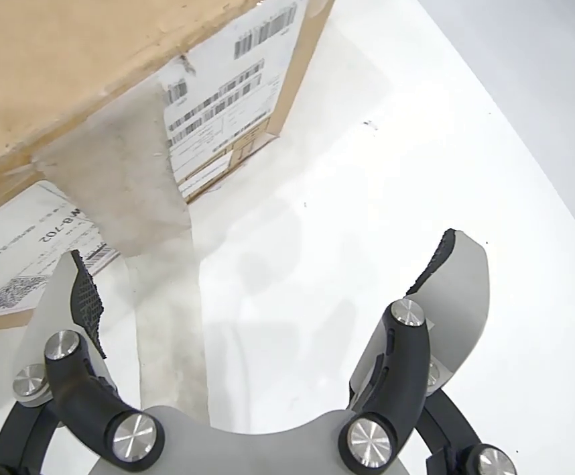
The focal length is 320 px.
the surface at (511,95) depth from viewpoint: 120.5 cm
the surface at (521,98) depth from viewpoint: 121.0 cm
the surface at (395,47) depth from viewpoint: 114.6 cm
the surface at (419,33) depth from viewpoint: 117.9 cm
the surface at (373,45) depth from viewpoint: 112.5 cm
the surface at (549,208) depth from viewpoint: 114.2 cm
